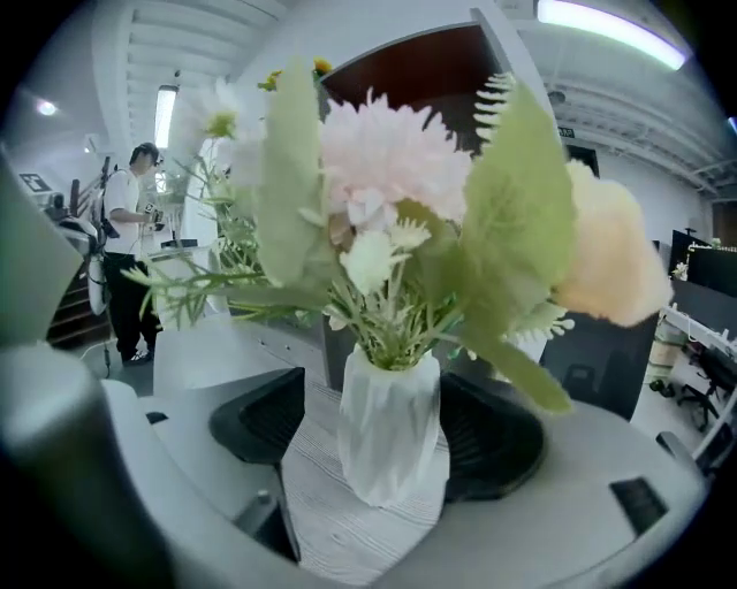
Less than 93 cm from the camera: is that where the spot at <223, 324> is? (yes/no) yes
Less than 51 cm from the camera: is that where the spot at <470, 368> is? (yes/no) yes
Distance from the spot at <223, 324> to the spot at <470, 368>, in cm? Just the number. 80.3
